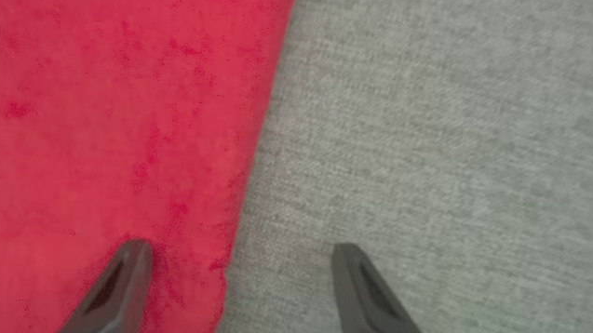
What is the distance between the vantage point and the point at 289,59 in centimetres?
11.9

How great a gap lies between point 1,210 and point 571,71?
0.143 metres

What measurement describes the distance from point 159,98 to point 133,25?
0.020 m

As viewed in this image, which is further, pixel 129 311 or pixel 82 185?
pixel 82 185

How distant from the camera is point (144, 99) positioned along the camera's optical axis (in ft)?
0.366

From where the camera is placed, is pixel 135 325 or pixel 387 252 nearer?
pixel 135 325

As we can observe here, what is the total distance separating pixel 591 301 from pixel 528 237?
19mm

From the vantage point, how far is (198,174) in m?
0.109

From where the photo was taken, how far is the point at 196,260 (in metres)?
0.107

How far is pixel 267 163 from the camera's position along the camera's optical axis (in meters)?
0.116

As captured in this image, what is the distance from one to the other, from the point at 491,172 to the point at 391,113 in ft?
0.086

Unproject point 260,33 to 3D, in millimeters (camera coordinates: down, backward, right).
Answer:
(-32, -113, -9)

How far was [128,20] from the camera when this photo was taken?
113 millimetres

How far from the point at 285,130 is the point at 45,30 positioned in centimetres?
6.8

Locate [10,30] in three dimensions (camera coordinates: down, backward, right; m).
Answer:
(-0.037, -0.114, -0.075)

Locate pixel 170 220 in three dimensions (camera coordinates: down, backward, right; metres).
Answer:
(0.013, -0.108, -0.031)

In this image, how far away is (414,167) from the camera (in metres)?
0.114

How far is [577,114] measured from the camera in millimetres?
114

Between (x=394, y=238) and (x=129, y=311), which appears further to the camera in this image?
(x=394, y=238)

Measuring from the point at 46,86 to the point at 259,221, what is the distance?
66 mm

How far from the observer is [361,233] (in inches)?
4.41
